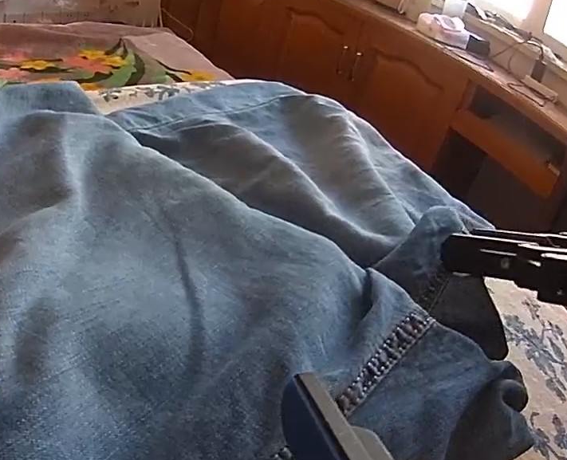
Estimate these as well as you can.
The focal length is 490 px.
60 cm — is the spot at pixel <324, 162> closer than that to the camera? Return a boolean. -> True
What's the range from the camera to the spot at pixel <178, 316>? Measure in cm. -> 16.2 cm
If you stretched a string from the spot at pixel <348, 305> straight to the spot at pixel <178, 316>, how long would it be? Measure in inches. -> 2.9 in
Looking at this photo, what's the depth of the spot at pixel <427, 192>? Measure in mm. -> 386 mm
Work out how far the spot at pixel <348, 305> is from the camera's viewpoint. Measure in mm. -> 201 mm
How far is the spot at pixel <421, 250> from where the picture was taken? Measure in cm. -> 26.1 cm
